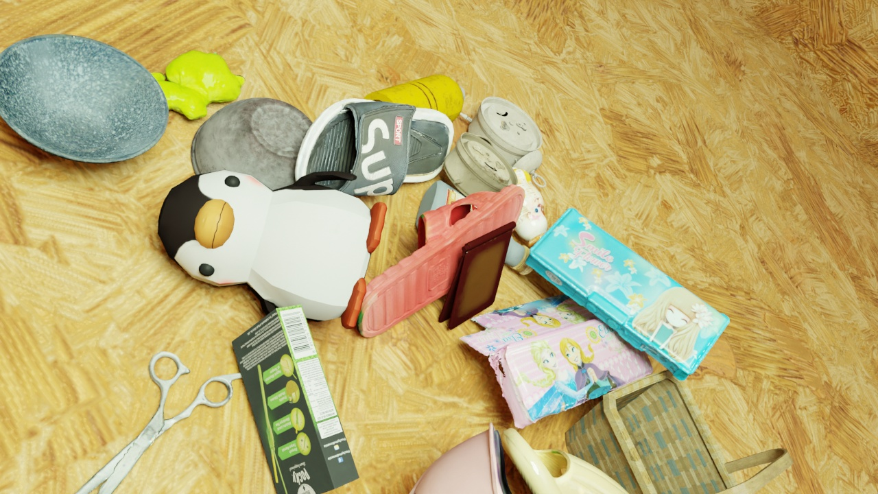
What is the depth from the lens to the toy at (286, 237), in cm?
58.6
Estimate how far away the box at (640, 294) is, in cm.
77.2
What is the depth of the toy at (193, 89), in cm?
66.3
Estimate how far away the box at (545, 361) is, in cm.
72.7
